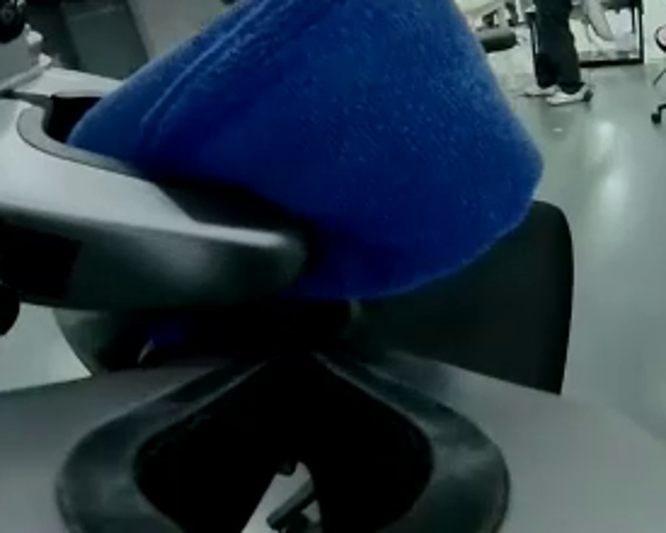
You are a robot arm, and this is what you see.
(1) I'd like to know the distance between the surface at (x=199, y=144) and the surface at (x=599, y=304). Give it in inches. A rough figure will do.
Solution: about 50in
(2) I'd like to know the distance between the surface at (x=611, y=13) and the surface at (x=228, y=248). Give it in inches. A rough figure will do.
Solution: about 162in
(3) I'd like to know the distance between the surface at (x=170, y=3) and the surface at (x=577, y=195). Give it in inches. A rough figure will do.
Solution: about 65in
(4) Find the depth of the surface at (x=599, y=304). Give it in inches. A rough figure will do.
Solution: about 41in
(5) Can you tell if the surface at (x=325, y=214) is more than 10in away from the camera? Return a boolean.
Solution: false
